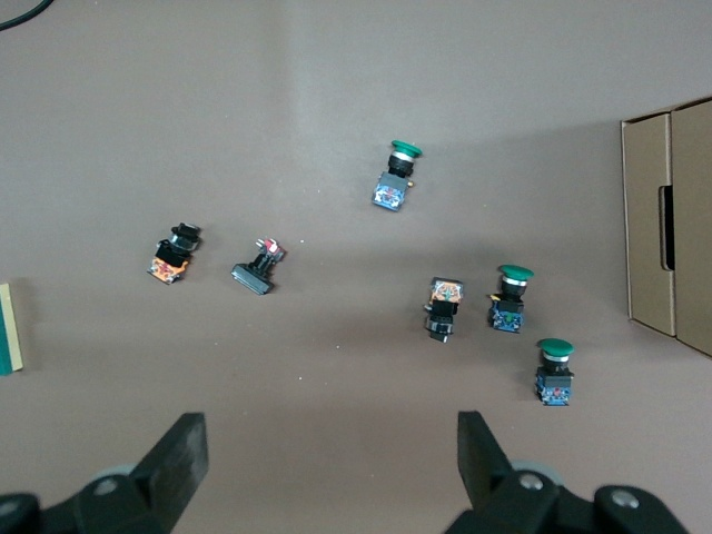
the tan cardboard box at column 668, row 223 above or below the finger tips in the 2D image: Above
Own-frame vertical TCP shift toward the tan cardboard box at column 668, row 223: Up
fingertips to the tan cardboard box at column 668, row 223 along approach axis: 0.287 m
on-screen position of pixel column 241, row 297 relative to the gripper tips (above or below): Above
